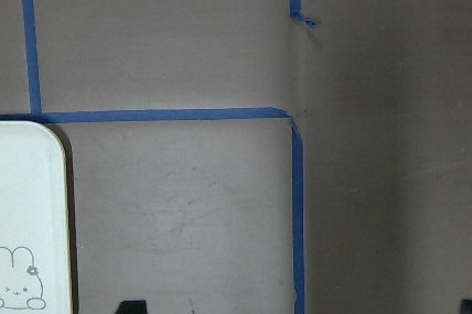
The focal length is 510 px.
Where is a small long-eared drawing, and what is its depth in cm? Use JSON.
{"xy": [14, 283], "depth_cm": 49.0}
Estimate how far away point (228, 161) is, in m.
0.473
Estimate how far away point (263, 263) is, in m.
0.485
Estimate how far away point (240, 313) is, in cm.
49.2
